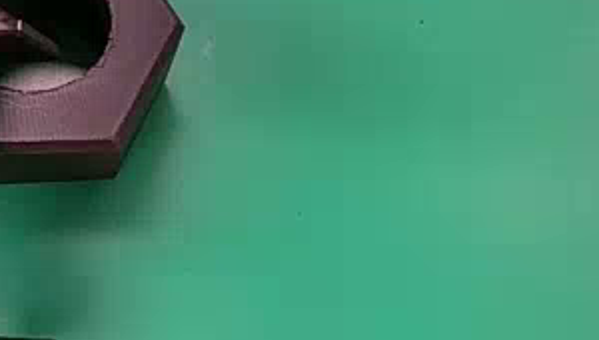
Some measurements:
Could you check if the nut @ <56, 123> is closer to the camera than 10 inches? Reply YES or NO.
YES

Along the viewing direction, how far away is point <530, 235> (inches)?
Close to 11 inches.

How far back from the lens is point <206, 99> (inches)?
I'd say 8 inches.

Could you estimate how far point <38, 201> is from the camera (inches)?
I'd say 6 inches.

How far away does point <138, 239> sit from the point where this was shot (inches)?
Around 7 inches.

